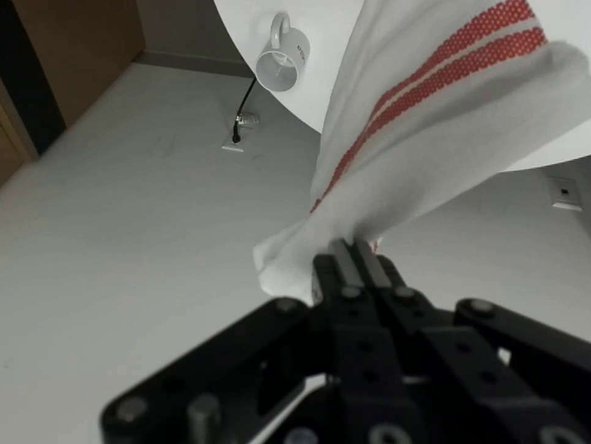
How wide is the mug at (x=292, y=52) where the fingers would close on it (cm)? That'd be about 7.9 cm.
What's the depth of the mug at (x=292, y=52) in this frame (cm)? Depth: 79.7 cm.
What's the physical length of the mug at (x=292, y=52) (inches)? 4.7 in, roughly.
